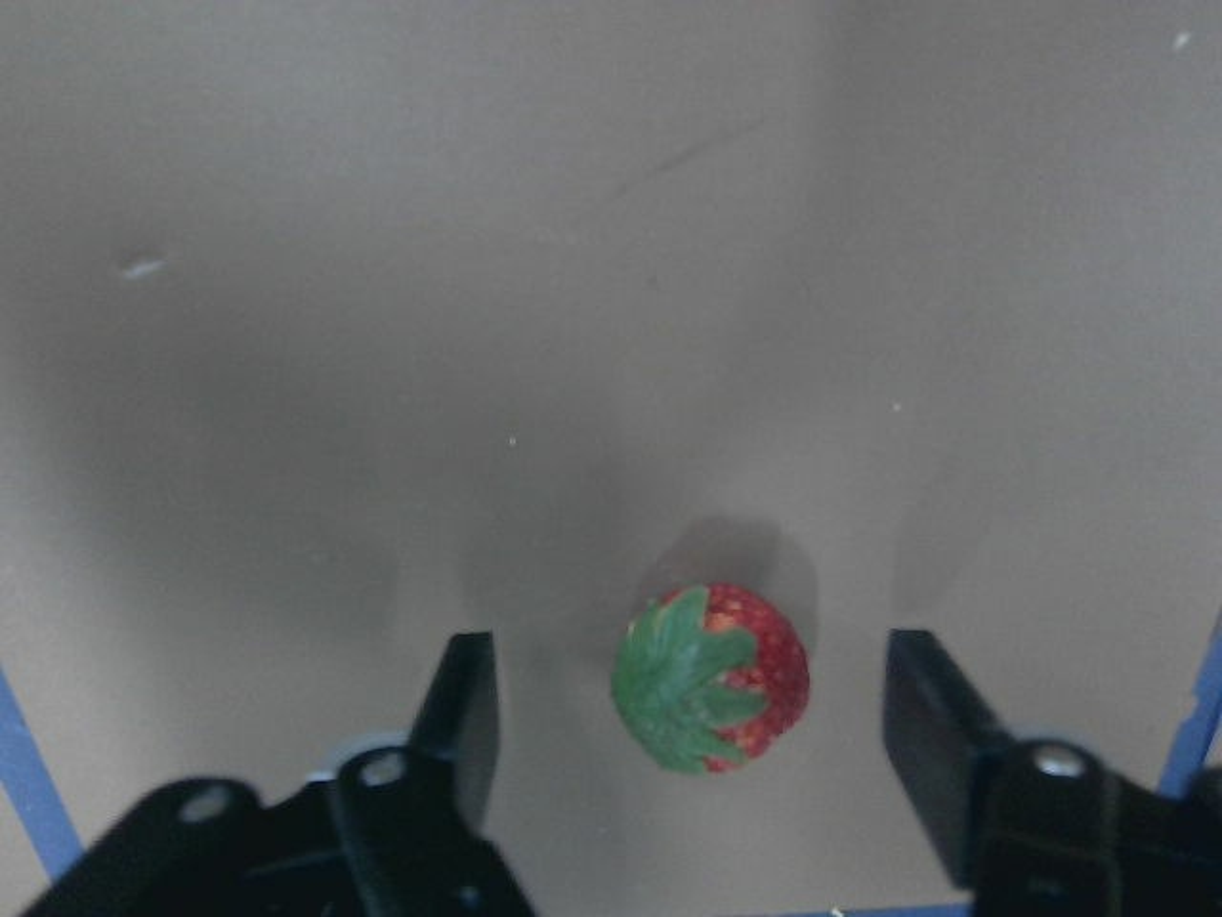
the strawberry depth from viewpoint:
141 millimetres
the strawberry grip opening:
31 millimetres
